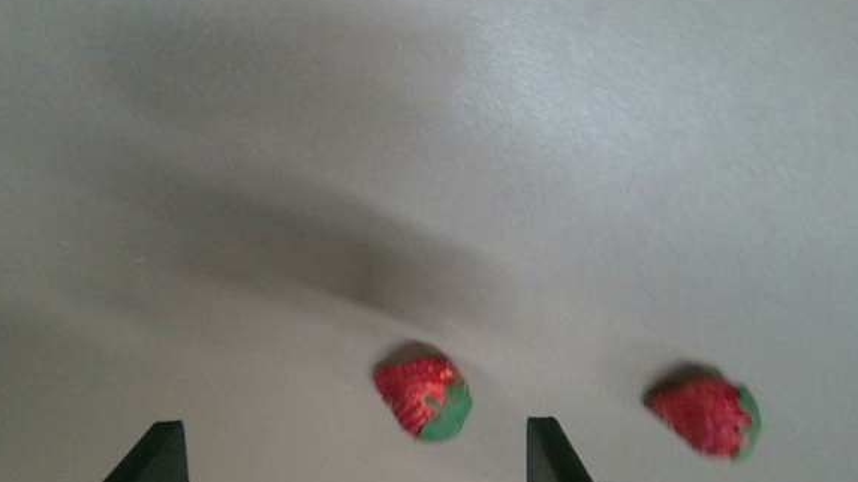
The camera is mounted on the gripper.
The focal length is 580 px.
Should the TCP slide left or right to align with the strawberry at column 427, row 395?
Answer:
right
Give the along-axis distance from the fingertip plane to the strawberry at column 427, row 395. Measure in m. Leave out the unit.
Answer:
0.054
